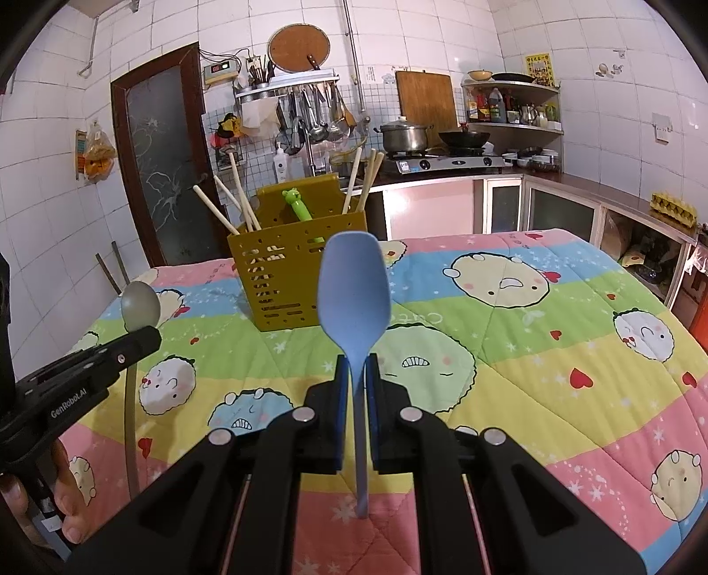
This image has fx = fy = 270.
How far does the blue spoon @ (355, 293) lie from the point of view of this shot?
A) 2.8 in
B) 5.0 in
B) 5.0 in
In terms of distance from the camera, does the counter @ (574, 193) exceed the surface at (293, 147)?
A) Yes
B) No
B) No
The surface at (450, 114): more than 38 in from the lens or not?
A) Yes
B) No
A) Yes
